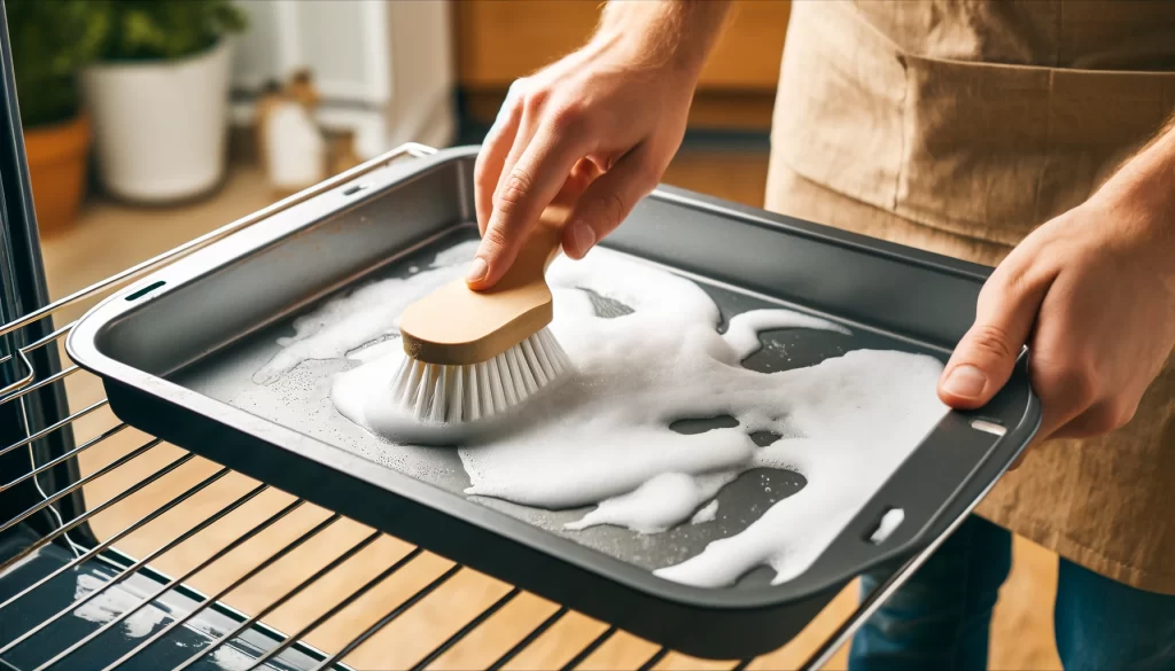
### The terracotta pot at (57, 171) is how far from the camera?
Around 214cm.

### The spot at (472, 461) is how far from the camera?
Around 87cm.

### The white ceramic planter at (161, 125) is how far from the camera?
Around 222cm.

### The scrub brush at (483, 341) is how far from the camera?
Around 86cm.

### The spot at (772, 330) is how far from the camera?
Around 99cm.

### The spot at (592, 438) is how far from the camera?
Around 89cm.

